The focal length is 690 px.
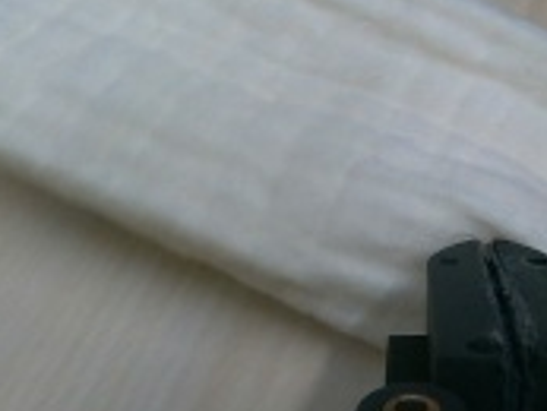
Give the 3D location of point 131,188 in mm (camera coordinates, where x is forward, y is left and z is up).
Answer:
(131, 24, 3)

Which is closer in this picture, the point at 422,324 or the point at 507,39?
the point at 422,324

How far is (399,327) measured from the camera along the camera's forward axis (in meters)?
0.095

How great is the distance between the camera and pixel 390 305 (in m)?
0.097

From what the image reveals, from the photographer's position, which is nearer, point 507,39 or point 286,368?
point 286,368

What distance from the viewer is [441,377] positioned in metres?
0.073

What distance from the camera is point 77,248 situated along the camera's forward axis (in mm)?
127

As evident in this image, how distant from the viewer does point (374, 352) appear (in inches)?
4.16

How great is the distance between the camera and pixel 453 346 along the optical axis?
0.075 meters

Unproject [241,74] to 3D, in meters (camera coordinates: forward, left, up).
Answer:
(0.143, 0.005, 0.026)

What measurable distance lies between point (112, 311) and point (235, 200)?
0.028m

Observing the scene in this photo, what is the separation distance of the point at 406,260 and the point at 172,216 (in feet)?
0.151

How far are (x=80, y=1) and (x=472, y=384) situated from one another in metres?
0.118

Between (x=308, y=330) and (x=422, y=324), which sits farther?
(x=308, y=330)

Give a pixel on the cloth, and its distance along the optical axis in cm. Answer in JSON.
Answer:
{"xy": [311, 115], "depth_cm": 13.6}

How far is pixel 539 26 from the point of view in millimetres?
142

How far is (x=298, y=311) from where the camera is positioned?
11.8 centimetres

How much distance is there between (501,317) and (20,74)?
106 millimetres
